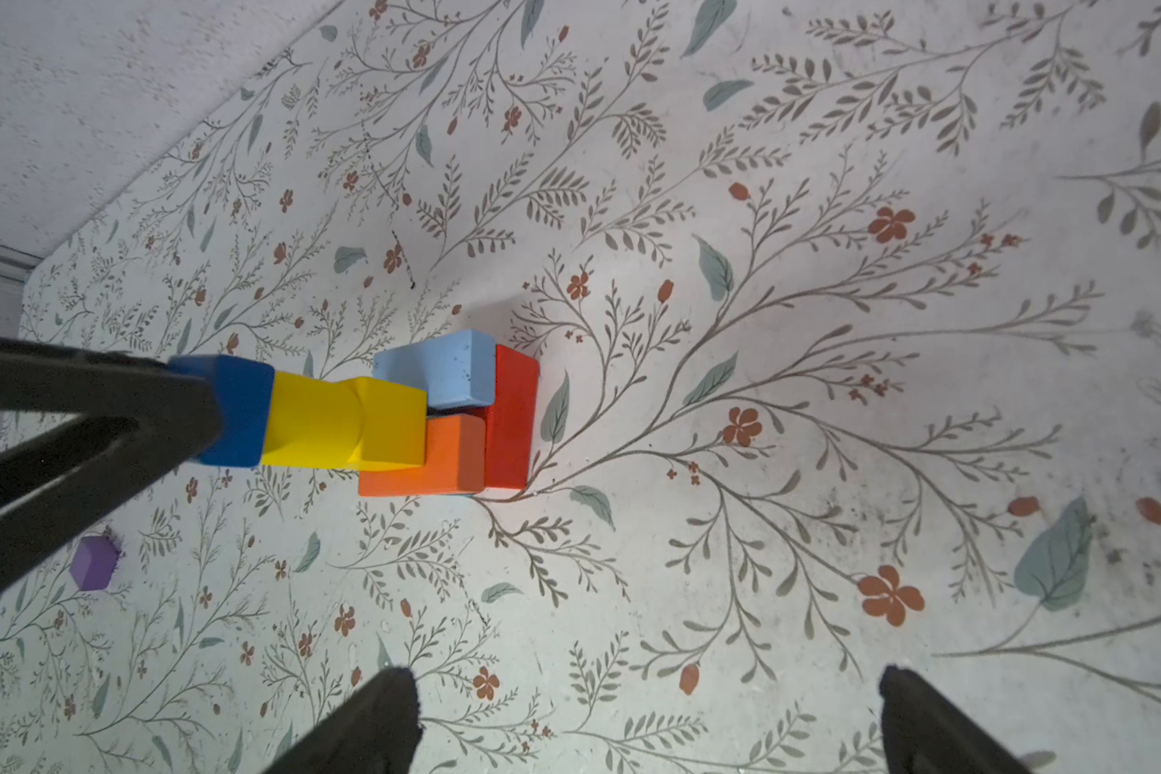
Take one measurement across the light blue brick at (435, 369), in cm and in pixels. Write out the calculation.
Physical size ≈ 3.1 cm
Edge pixels: (431, 339), (442, 412)
Apparent size = √((442 - 431)² + (412 - 339)²) = 74 px
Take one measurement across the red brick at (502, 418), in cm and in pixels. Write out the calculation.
Physical size ≈ 6.0 cm
Edge pixels: (495, 488), (510, 349)
Apparent size = √((510 - 495)² + (488 - 349)²) = 140 px
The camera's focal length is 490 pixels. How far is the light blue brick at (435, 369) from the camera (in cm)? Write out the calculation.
Depth = focal length × physical size / apparent size = 490 × 3.1 / 74 = 20.5 cm
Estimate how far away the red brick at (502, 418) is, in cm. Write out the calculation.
Depth = focal length × physical size / apparent size = 490 × 6.0 / 140 = 21.0 cm
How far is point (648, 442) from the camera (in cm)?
21.1
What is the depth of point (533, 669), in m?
0.218
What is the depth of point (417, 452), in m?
0.198
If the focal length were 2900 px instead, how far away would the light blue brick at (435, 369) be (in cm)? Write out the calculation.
Depth = focal length × physical size / apparent size = 2900 × 3.1 / 74 = 121.5 cm
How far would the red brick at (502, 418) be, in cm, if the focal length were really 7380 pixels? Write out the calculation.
Depth = focal length × physical size / apparent size = 7380 × 6.0 / 140 = 316.3 cm
